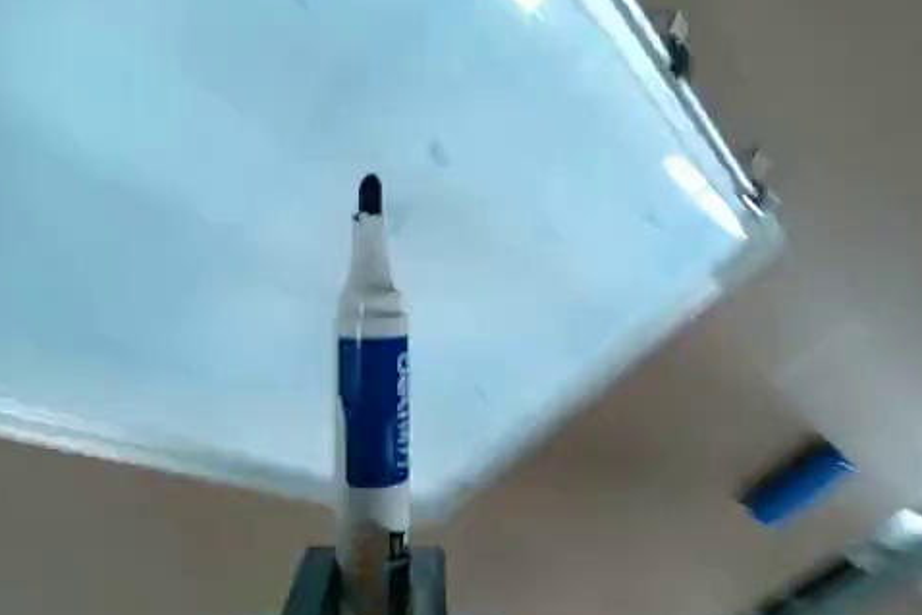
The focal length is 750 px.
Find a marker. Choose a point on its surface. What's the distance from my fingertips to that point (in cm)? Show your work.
Where the fingertips would meet: pixel (376, 587), depth: about 15.6 cm
Marker: pixel (371, 322), depth: about 13.5 cm
Ahead = object depth - fingertip depth = 13.5 - 15.6 = -2.1 cm
Right of the fingertips: about 0.0 cm
Down from the fingertips: about -5.4 cm
Distance = sqrt(ahead^2 + right^2 + down^2) = sqrt((-2.1)^2 + 0.0^2 + (-5.4)^2) = 5.8 cm
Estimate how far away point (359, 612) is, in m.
0.139
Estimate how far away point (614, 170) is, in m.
0.343
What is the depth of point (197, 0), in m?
0.218
